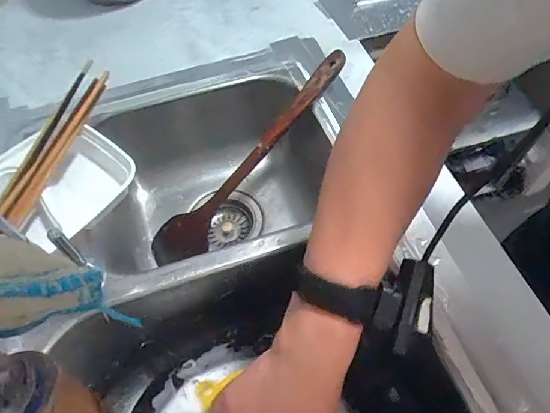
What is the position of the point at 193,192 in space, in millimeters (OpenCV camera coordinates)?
(-131, -23, 662)

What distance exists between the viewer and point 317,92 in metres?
0.533

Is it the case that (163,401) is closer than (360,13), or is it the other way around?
(163,401)

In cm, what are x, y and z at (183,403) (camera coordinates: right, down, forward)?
(-10.5, 22.5, 47.4)

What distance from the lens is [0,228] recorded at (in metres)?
0.311

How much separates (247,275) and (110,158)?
0.709 feet

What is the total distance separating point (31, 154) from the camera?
43.9cm

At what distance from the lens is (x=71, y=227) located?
0.497 metres

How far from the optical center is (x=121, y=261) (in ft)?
1.823

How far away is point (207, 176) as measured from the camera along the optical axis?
2.144 ft

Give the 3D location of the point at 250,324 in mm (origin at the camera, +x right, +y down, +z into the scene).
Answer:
(-28, 135, 474)

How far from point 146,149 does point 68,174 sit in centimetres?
11.8

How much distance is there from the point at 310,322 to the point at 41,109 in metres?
0.496

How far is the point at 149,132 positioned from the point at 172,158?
55 millimetres

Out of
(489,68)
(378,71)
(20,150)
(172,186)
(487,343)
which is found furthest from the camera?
(172,186)

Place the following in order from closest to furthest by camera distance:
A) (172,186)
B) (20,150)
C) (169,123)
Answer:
(20,150), (169,123), (172,186)

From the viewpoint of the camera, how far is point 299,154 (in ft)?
2.214

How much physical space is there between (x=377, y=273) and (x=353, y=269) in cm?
1.8

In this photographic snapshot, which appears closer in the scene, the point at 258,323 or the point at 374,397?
the point at 374,397

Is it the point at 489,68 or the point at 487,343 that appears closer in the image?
the point at 489,68

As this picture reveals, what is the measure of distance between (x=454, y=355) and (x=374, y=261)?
15.5cm

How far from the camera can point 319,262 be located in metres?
0.302

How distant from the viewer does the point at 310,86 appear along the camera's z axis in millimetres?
530
